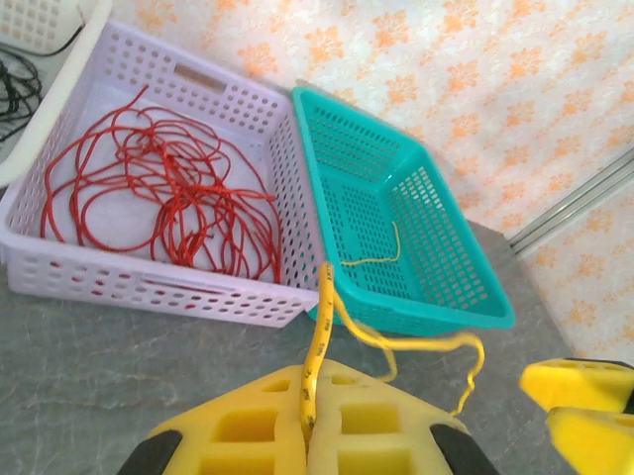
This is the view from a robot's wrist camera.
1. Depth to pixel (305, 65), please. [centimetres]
It's roughly 55.7 centimetres from the lens.
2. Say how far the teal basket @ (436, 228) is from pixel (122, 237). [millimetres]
415 millimetres
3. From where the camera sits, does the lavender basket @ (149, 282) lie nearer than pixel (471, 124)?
yes
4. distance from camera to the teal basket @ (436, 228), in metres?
Depth: 0.571 metres.
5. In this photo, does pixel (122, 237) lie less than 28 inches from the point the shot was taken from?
yes
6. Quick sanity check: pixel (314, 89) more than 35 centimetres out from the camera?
yes
